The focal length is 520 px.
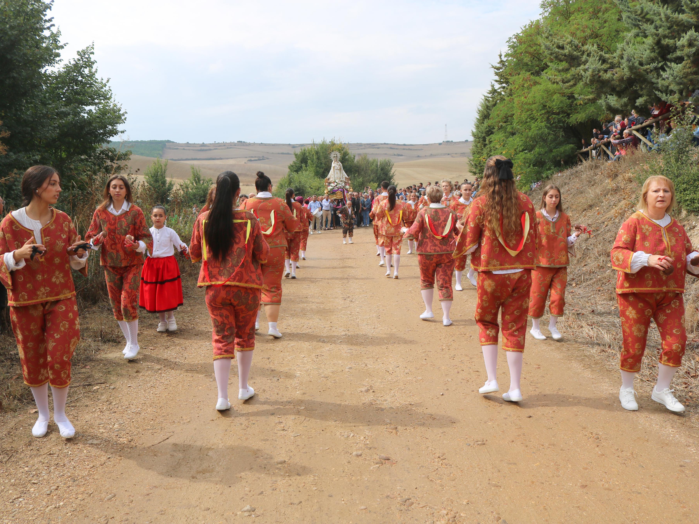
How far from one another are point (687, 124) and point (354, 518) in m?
10.7

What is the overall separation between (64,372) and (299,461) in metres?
1.99

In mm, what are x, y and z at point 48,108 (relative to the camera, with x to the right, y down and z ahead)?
(-8043, -4111, 13916)

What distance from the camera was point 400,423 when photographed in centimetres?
438

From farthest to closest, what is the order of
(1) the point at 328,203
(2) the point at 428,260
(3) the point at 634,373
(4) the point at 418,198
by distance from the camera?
(1) the point at 328,203 > (4) the point at 418,198 > (2) the point at 428,260 > (3) the point at 634,373

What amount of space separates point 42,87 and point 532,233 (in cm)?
1392

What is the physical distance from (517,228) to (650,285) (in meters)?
1.16

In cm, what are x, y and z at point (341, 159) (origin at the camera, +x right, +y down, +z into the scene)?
(-89, -1198, 6082)

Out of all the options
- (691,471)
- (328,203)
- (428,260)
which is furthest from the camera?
(328,203)

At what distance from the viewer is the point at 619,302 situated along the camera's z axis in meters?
4.58

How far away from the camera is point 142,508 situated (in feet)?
10.5

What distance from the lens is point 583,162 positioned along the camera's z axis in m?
17.1

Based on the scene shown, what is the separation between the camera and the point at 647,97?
1325 centimetres

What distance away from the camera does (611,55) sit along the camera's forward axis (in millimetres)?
14212

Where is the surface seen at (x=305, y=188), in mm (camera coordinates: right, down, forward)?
(-4139, -6952, 49392)

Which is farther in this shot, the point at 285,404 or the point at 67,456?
the point at 285,404

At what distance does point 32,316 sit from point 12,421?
1.22 meters

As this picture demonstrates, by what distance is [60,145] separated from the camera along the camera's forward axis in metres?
16.0

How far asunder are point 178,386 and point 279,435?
5.69 ft

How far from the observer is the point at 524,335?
4564mm

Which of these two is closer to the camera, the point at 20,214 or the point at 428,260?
the point at 20,214

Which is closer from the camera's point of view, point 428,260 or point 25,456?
point 25,456

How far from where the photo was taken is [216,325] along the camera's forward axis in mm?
4466
